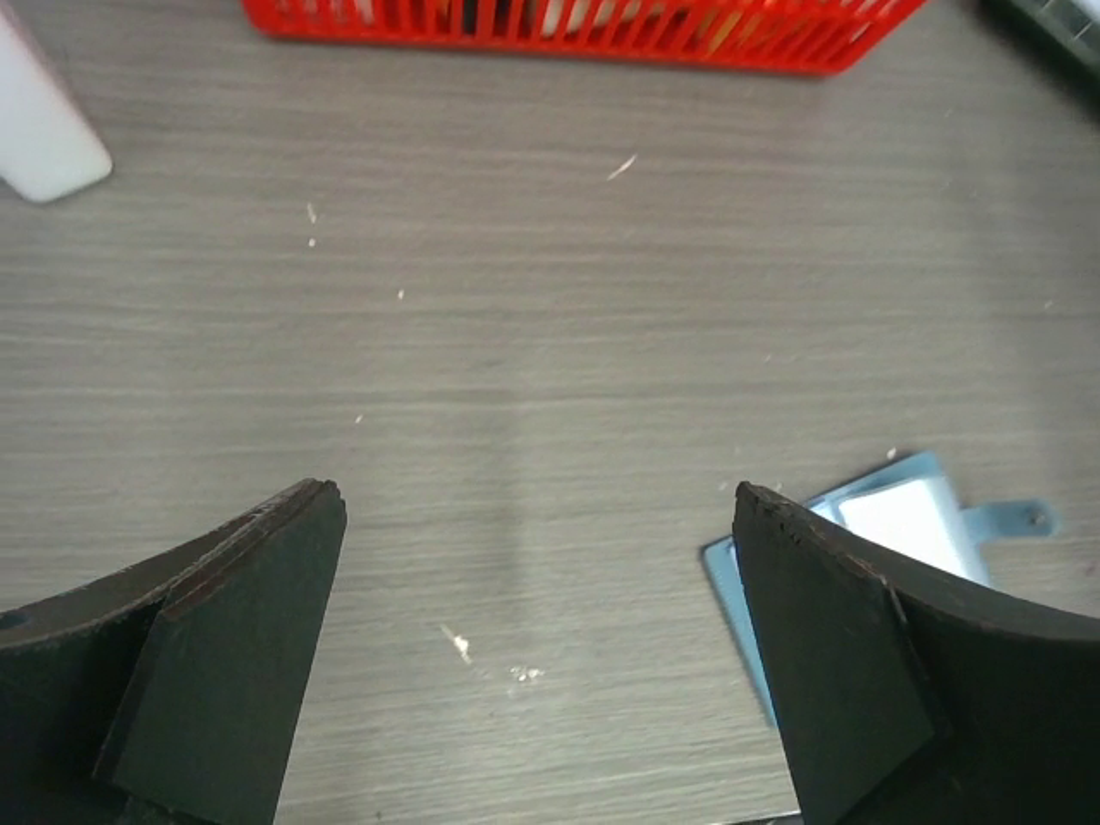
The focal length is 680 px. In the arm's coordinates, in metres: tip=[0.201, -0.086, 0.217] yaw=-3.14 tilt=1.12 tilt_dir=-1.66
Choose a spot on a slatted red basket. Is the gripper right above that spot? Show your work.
Slatted red basket: pixel (765, 35)
Where the gripper would land: (469, 545)
Offset right in the picture: about 0.167 m
Offset up in the picture: about 0.302 m
Picture right, in the arm's axes = (cos(yaw), sin(yaw)) = (cos(-3.14), sin(-3.14)) = (-1.000, -0.002)
Picture up, in the arm's axes = (-sin(yaw), cos(yaw)) = (0.002, -1.000)
Move = offset right * picture right + offset up * picture up = 0.167 * (-1.000, -0.002) + 0.302 * (0.002, -1.000) = (-0.166, -0.302) m
New position = tip + move = (0.201, -0.086) + (-0.166, -0.302) = (0.035, -0.388) m
Length of the move = sqrt((-0.166)^2 + (-0.302)^2) = 0.345 m
Lined up (within 0.02 m)? 0.345 >= 0.02, so no
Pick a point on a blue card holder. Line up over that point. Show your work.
Blue card holder: pixel (965, 528)
Where the gripper would land: (469, 545)
Offset right in the picture: about 0.275 m
Offset up in the picture: about 0.009 m
Picture right, in the arm's axes = (cos(yaw), sin(yaw)) = (cos(-3.14), sin(-3.14)) = (-1.000, -0.002)
Picture up, in the arm's axes = (-sin(yaw), cos(yaw)) = (0.002, -1.000)
Move = offset right * picture right + offset up * picture up = 0.275 * (-1.000, -0.002) + 0.009 * (0.002, -1.000) = (-0.275, -0.010) m
New position = tip + move = (0.201, -0.086) + (-0.275, -0.010) = (-0.074, -0.096) m
Length of the move = sqrt((-0.275)^2 + (-0.010)^2) = 0.275 m
Lined up already (within 0.02 m)? 0.275 >= 0.02, so no
